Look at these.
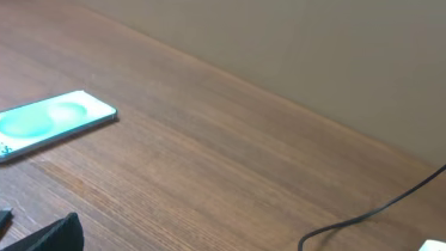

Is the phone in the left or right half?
left
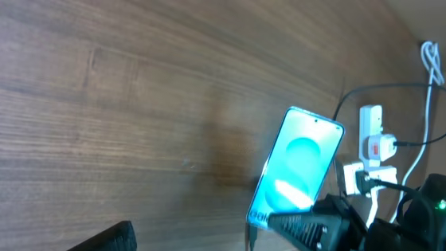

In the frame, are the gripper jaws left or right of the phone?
left
